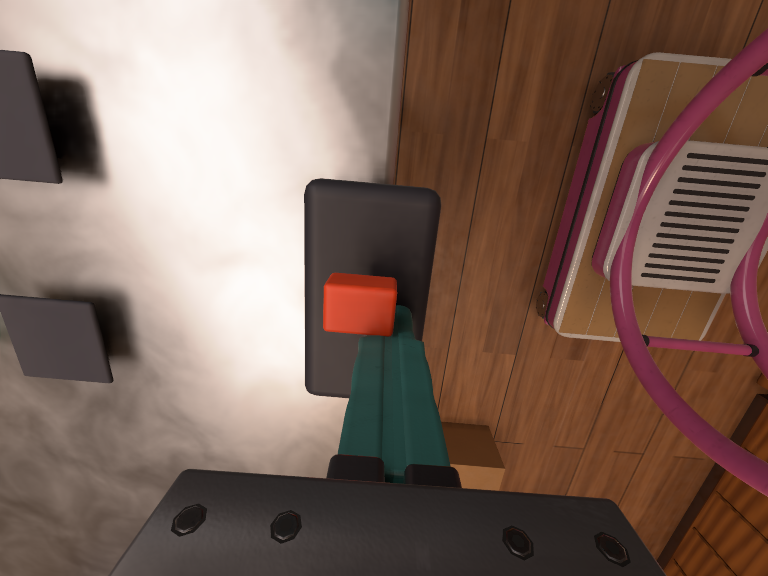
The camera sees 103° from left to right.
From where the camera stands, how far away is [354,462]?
0.068 meters

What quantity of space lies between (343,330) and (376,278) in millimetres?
27

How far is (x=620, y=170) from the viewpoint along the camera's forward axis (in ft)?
2.732

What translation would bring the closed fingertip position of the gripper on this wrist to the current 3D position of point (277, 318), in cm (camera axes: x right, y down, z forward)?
(-7.6, 0.4, 4.0)

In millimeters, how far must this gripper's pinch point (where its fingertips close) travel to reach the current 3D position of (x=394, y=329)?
30

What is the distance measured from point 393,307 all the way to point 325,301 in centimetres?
2.8

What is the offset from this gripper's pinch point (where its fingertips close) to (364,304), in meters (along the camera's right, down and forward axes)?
(-0.011, -0.010, -0.043)

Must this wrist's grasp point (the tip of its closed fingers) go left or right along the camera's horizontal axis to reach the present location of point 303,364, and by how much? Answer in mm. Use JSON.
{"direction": "left", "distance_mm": 61}

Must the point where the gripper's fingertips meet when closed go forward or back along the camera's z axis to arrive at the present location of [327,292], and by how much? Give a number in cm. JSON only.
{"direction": "back", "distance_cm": 4.4}

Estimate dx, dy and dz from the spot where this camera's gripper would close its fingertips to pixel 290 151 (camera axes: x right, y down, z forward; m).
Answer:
(-0.056, -0.094, 0.005)

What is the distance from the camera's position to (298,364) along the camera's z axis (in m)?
0.219

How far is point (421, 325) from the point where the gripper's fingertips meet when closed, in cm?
1.9

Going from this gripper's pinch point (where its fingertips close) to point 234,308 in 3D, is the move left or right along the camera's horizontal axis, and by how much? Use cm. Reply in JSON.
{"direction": "left", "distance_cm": 10.4}

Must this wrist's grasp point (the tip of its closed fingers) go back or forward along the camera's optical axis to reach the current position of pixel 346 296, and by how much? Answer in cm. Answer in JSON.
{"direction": "back", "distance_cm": 4.4}

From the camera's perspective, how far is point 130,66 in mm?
161

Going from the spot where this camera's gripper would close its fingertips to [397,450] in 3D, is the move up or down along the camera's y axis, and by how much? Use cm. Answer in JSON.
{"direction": "down", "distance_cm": 2.4}

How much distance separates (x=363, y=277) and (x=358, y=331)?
0.024 m

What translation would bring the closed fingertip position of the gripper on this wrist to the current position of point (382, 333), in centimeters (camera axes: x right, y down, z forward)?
(-0.4, 0.2, -3.9)

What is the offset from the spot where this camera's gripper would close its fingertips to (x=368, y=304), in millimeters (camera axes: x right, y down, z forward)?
(-9, -10, -43)

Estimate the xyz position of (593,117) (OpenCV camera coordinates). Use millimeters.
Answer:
(621, -505, 903)
